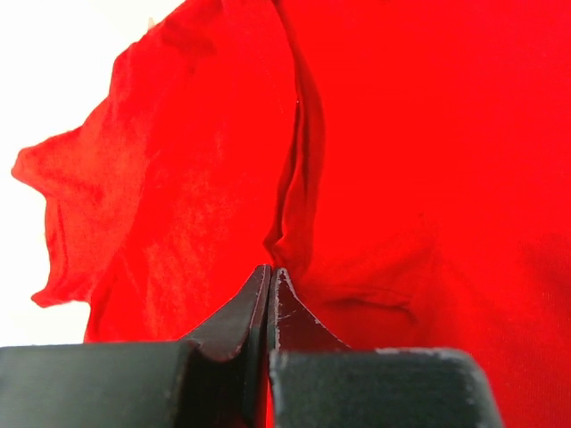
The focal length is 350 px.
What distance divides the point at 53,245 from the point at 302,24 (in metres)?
0.280

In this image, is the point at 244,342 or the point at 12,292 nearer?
the point at 244,342

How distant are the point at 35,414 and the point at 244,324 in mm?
58

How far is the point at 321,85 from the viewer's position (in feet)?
0.613

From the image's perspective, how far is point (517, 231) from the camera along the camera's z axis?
134 mm

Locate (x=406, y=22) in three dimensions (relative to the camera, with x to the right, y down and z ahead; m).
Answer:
(0.057, -0.096, 0.170)

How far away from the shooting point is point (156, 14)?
0.286m

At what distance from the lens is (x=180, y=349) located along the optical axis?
0.035 m

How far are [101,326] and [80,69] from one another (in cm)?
25.6

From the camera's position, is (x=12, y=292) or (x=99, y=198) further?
(x=12, y=292)

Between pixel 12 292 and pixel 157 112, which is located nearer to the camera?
pixel 157 112

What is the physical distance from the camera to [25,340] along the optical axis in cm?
30.7

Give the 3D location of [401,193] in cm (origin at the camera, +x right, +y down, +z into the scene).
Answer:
(5.1, -1.1, 16.1)

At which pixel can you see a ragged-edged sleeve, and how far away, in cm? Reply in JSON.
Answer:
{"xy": [80, 205], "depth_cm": 29.1}

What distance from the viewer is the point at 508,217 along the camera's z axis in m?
0.137

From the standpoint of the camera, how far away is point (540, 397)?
0.121 metres

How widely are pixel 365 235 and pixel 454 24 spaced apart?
10.5cm

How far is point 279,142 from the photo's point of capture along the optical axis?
0.637 feet
